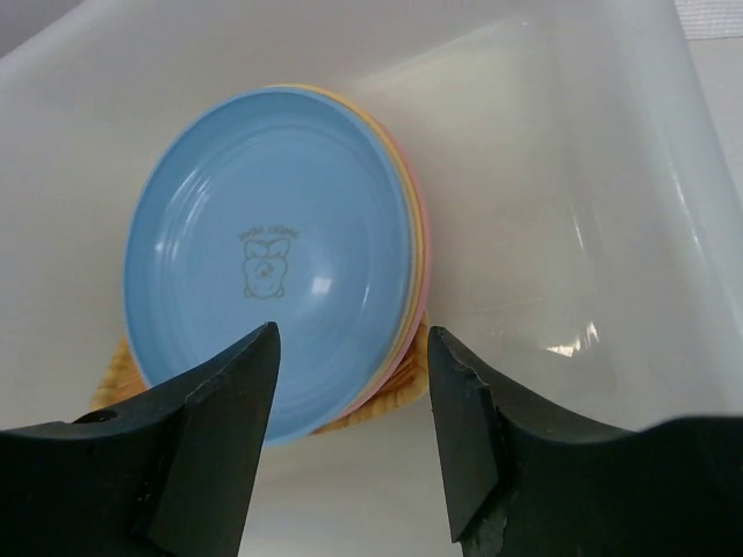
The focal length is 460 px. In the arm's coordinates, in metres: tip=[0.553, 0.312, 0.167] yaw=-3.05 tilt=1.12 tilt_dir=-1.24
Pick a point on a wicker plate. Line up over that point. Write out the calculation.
Wicker plate: pixel (395, 389)
Where the gripper would land: (461, 351)
Error right in the image ≈ -0.024 m
Error up in the image ≈ -0.022 m
Image right, in the arm's axes = (cos(yaw), sin(yaw)) = (cos(-3.05), sin(-3.05)) = (-0.996, -0.091)
Image up, in the arm's axes = (-sin(yaw), cos(yaw)) = (0.091, -0.996)
Move = error right * image right + error up * image up = -0.024 * (-0.996, -0.091) + (-0.022) * (0.091, -0.996) = (0.022, 0.024) m
New position = tip + move = (0.553, 0.312) + (0.022, 0.024) = (0.575, 0.336) m
Length of the move = sqrt(0.022^2 + 0.024^2) = 0.033 m
Lined up before the move (within 0.02 m)? 0.033 >= 0.02, so no
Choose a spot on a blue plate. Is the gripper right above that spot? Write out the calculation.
Blue plate: pixel (268, 248)
Where the gripper would land: (461, 351)
Error right in the image ≈ -0.103 m
Error up in the image ≈ 0.060 m
Image right, in the arm's axes = (cos(yaw), sin(yaw)) = (cos(-3.05), sin(-3.05)) = (-0.996, -0.091)
Image up, in the arm's axes = (-sin(yaw), cos(yaw)) = (0.091, -0.996)
Move = error right * image right + error up * image up = -0.103 * (-0.996, -0.091) + 0.060 * (0.091, -0.996) = (0.108, -0.050) m
New position = tip + move = (0.553, 0.312) + (0.108, -0.050) = (0.661, 0.262) m
Length of the move = sqrt(0.108^2 + (-0.050)^2) = 0.119 m
Lined up (within 0.02 m)? 0.119 >= 0.02, so no
